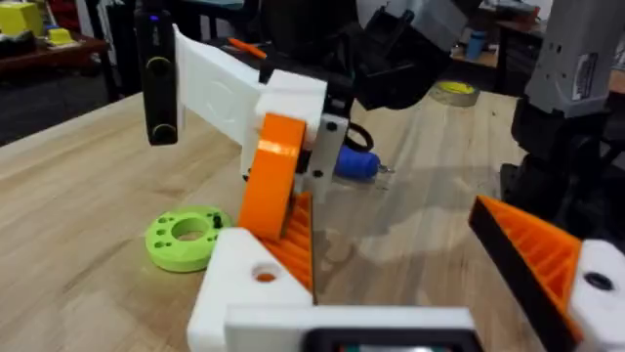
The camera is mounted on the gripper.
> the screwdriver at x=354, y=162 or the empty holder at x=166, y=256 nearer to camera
The empty holder.
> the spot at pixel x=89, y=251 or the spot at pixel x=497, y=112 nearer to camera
The spot at pixel x=89, y=251.
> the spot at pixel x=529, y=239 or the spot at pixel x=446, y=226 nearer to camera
The spot at pixel x=529, y=239.
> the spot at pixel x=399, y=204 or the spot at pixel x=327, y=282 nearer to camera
The spot at pixel x=327, y=282.
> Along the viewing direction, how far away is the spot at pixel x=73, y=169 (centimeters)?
About 49.2 centimeters.
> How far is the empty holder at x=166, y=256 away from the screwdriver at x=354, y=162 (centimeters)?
About 26.6 centimeters.
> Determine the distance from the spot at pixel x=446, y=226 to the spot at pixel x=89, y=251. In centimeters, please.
About 40.6 centimeters.
